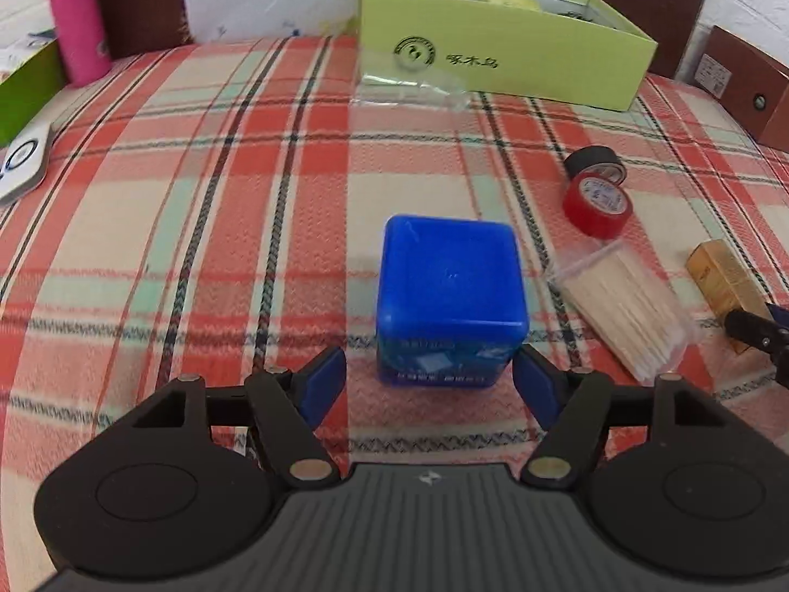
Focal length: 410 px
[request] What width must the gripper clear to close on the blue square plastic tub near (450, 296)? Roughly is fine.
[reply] It measures about 5 centimeters.
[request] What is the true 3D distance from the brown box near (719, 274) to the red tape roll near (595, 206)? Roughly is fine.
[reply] Estimated: 10 centimeters.
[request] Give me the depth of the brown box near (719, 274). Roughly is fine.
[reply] 22 centimeters.
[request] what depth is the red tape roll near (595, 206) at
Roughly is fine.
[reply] The red tape roll near (595, 206) sits about 24 centimeters away.
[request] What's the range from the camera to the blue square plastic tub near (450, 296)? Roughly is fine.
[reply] I'd say 14 centimeters.
